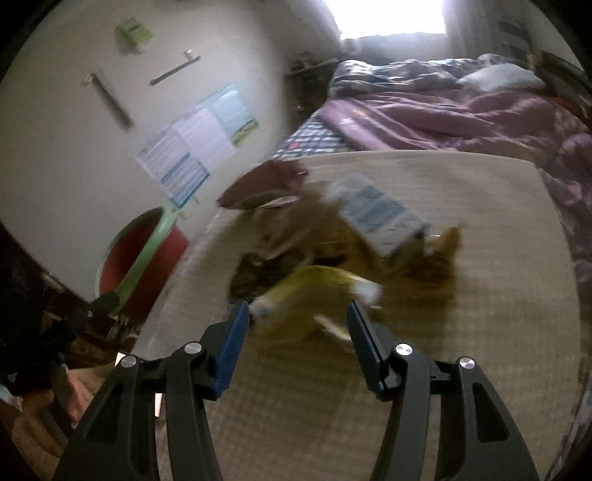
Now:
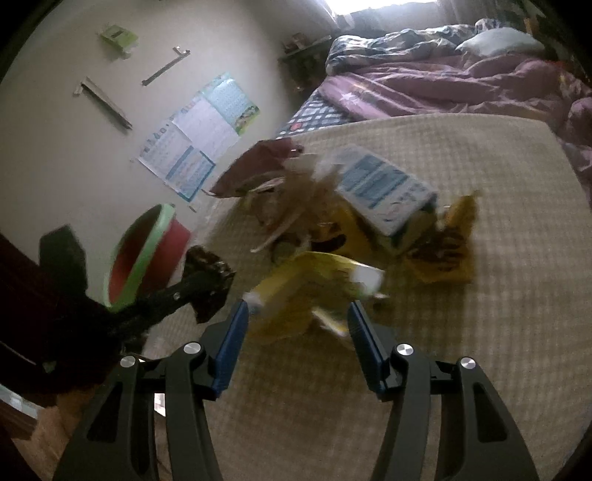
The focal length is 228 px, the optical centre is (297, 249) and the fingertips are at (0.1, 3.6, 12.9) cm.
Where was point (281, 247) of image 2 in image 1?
[286, 260]
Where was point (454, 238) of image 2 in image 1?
[441, 262]
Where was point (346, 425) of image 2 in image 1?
[342, 424]
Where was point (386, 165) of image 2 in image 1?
[385, 196]
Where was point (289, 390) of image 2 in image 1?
[286, 391]
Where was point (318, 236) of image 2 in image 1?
[320, 253]
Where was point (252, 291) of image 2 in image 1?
[262, 296]
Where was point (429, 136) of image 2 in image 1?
[423, 171]
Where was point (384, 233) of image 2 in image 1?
[380, 254]
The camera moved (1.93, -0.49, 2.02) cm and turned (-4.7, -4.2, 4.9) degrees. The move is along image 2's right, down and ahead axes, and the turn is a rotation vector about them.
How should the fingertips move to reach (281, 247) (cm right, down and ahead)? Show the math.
In image 1: (286, 260)
Lens distortion: small
Without the rotation = (286, 260) rotated by (4.7, 4.2, -4.9) degrees = (303, 241)
Shift in x = 303 - 281 = 22 px
Pixels from centre = 303 - 297 = 6 px
Depth = (focal length × move right - pixels from centre × move ahead) / shift = (228 × 1.93 - 6 × 2.02) / 22 = (440.04 - 12.12) / 22 = 427.92 / 22 = 19.5 cm
Right of the camera = (x - centre x) × depth / focal length = (281 - 297) × 19.5 / 228 = -1.4 cm
Down from the camera = (y - centre y) × depth / focal length = (247 - 249) × 19.5 / 228 = -0.2 cm
From the fingertips = (right, down, depth) - fingertips = (-1.4, -0.2, 19.5) - (0.1, 3.6, 12.9) = (-1.5, -3.8, 6.6) cm
If I closed now, would that point be between the fingertips? no
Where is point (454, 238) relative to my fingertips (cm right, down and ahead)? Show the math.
In image 1: (441, 262)
Lens distortion: too large to triangulate
Depth by eye ≈ 12.1 cm
Right of the camera ≈ 10.2 cm
Down from the camera ≈ -0.7 cm
From the fingertips = (right, down, depth) - fingertips = (10.2, -0.7, 12.1) - (0.1, 3.6, 12.9) = (10.1, -4.3, -0.8) cm
If I closed now, would that point be between the fingertips? no
